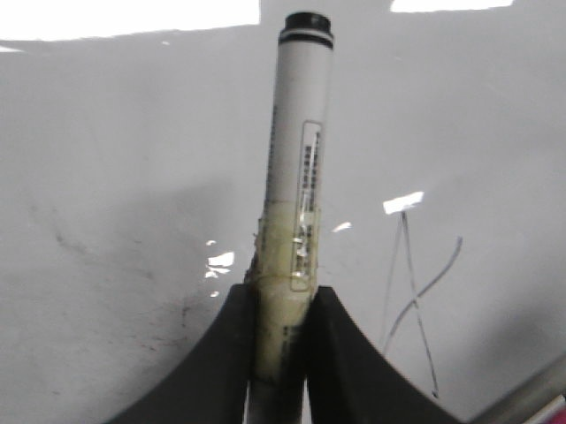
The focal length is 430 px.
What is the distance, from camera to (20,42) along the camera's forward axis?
153mm

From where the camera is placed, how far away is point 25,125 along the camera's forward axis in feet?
0.50

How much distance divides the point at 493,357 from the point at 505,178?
10.5 centimetres

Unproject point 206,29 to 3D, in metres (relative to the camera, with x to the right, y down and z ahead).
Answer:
(-0.033, -0.070, 0.185)

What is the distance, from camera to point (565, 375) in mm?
287

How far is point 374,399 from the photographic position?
0.221ft

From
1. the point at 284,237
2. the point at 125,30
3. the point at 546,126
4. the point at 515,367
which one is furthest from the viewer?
the point at 546,126

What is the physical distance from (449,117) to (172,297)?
17.9 cm

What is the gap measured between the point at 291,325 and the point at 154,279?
0.278 feet

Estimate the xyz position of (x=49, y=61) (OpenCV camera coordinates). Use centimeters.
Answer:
(-8.3, -4.7, 15.7)

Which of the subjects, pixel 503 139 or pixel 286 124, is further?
pixel 503 139

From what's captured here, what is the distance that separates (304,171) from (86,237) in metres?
0.10

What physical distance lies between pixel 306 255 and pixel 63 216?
98 millimetres

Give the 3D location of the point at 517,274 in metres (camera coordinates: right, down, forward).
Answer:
(0.141, 0.048, 0.266)

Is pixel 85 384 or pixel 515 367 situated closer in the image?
pixel 85 384

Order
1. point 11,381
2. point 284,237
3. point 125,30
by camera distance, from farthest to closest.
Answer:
point 125,30 → point 11,381 → point 284,237

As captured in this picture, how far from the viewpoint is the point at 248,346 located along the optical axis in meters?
0.08

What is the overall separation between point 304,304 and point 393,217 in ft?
0.44

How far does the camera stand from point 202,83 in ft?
0.60

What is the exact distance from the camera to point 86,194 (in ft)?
0.52

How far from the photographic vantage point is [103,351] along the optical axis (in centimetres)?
15.8

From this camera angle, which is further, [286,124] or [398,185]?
[398,185]

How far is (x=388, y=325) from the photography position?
21.8 centimetres
